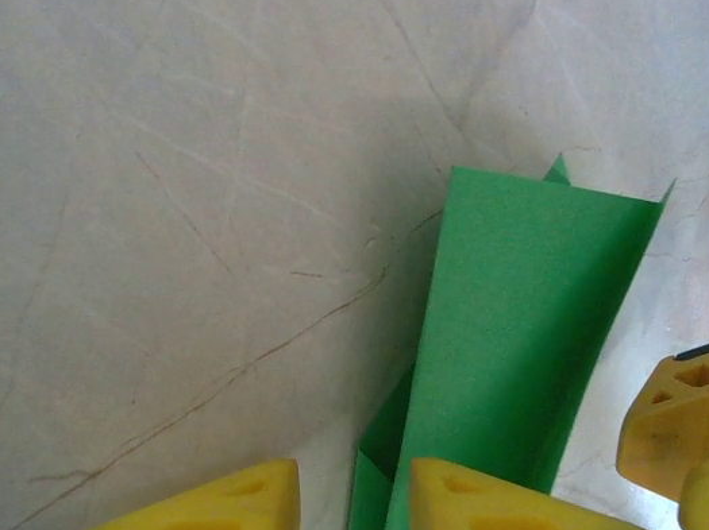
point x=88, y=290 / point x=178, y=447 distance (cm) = 3
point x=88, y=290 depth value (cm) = 7
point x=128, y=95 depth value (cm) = 7
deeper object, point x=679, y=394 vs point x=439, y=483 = point x=679, y=394
